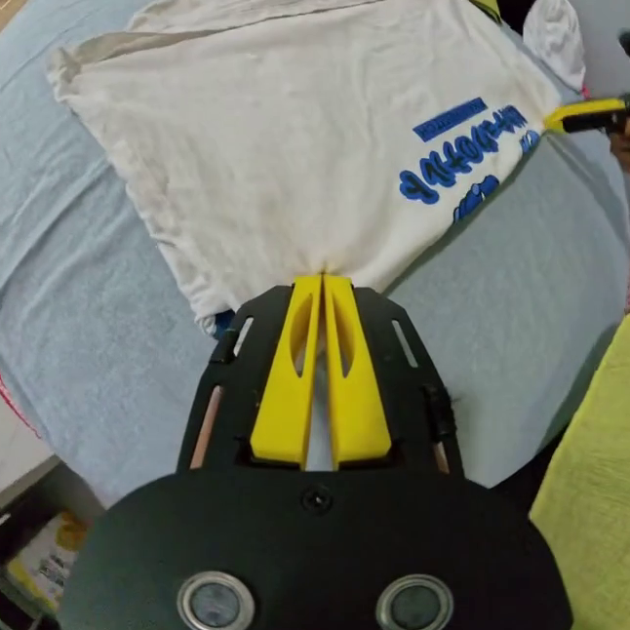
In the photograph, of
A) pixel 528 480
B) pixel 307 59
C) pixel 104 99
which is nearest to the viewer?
pixel 104 99

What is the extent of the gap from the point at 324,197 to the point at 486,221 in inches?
6.65

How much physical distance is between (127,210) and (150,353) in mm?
102

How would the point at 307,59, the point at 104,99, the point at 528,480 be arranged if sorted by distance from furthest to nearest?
the point at 528,480, the point at 307,59, the point at 104,99

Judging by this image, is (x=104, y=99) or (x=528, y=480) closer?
(x=104, y=99)

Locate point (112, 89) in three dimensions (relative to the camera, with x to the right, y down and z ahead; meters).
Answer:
(-0.163, -0.172, 0.131)

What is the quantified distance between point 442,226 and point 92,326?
258mm

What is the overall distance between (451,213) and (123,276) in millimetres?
239

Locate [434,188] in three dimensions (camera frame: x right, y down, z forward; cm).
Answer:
(9.1, -9.4, 18.1)

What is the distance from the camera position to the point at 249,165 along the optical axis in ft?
0.52

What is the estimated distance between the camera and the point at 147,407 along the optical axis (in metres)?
0.16

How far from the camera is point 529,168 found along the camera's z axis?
247mm

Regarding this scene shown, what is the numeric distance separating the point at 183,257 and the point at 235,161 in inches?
2.82

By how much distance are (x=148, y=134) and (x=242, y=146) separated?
0.07 m

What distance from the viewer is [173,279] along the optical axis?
0.17 meters

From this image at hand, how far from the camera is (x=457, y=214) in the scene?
18.2 centimetres

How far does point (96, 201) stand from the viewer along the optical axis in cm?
15.3

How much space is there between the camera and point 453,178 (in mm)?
184

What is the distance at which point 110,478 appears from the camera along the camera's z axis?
0.15m

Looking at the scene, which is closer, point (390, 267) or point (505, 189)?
point (390, 267)

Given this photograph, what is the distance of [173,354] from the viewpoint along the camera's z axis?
0.538 feet

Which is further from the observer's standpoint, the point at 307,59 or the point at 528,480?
the point at 528,480

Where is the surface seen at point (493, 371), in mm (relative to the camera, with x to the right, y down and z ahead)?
(161, 54, 216)
